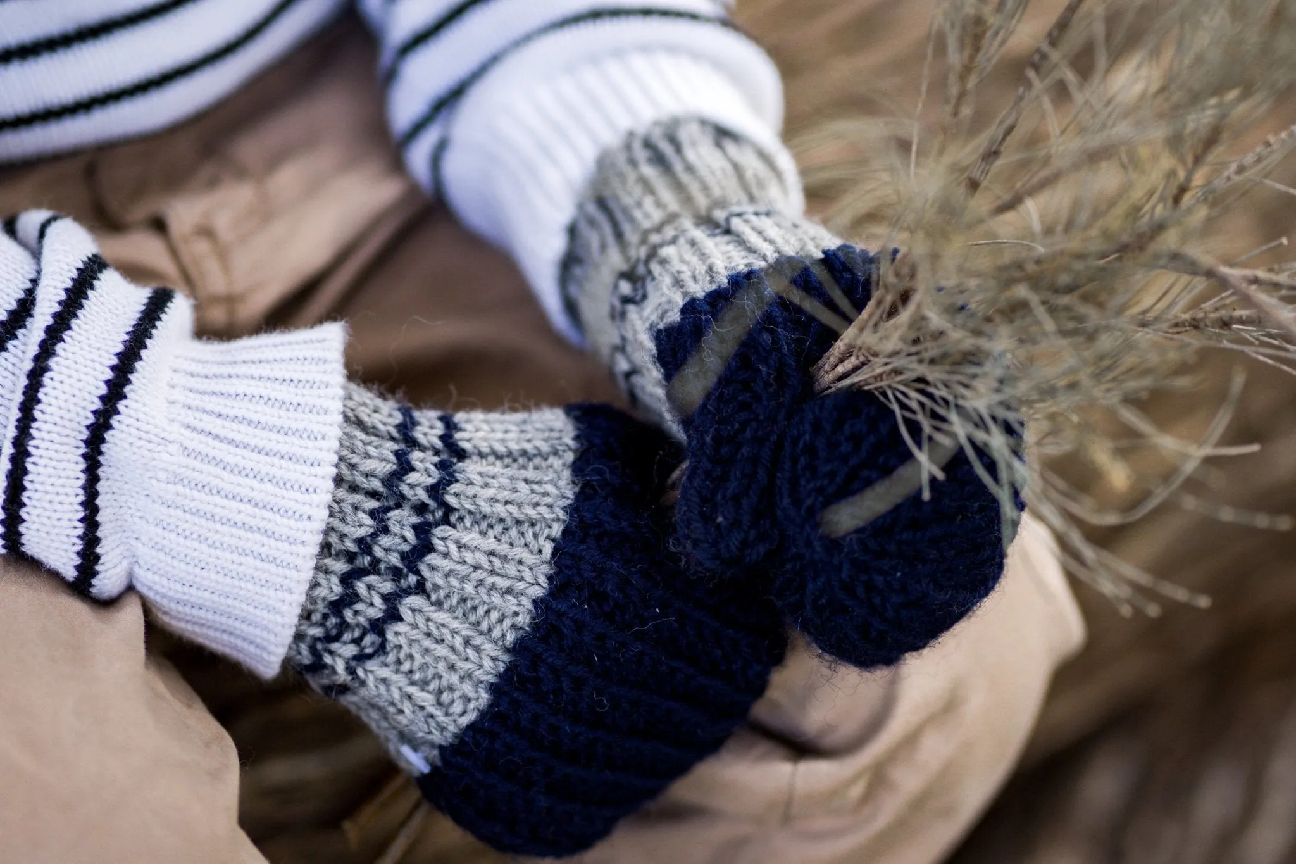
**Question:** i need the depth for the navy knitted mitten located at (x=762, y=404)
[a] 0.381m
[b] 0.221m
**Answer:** [b] 0.221m

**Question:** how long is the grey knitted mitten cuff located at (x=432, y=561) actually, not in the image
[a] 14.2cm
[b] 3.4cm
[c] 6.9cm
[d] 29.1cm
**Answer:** [c] 6.9cm

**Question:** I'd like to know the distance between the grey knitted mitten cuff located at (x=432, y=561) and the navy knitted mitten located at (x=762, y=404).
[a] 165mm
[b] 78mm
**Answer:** [b] 78mm

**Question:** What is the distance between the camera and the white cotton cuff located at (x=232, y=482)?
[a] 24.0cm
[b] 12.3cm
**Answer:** [a] 24.0cm

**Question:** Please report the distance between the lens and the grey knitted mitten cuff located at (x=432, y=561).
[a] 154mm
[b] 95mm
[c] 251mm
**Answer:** [c] 251mm

